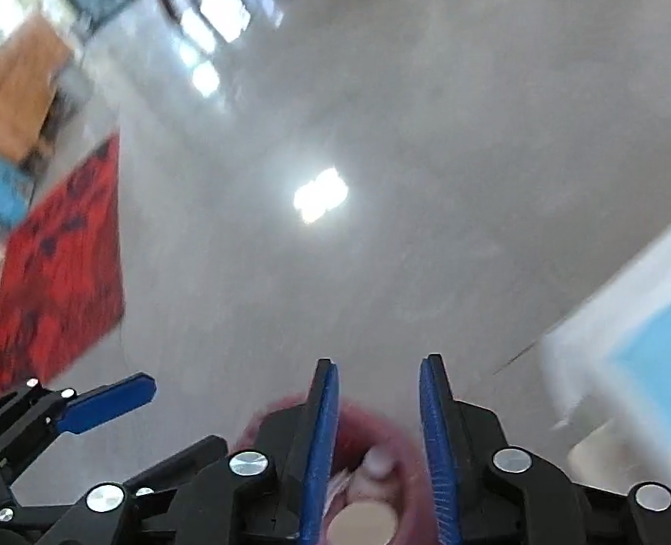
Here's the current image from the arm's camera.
For this image, determine the depth of the point at 370,223.
A. 126.9 centimeters
B. 192.0 centimeters
C. 83.8 centimeters
D. 55.4 centimeters
C.
i need the depth for the point at 509,88
A. 174.0 centimeters
B. 88.3 centimeters
C. 44.9 centimeters
B.
How far is the point at 199,208 away from the point at 214,262?
A. 20.5 centimeters
B. 72.0 centimeters
C. 38.4 centimeters
A.
Give me the depth of the point at 278,123.
A. 58.3 centimeters
B. 116.9 centimeters
B.
Let me know the depth of the point at 401,110.
A. 59.4 centimeters
B. 98.5 centimeters
C. 163.4 centimeters
D. 35.8 centimeters
B.
Depth reading at the point at 214,262?
A. 63.0 centimeters
B. 97.2 centimeters
B.
Does the point at 275,369 lie beyond 30 centimeters of the camera?
A. Yes
B. No
A.
From the viewpoint of this shot, is the point at 199,208 under 200 centimeters away?
A. No
B. Yes
B.
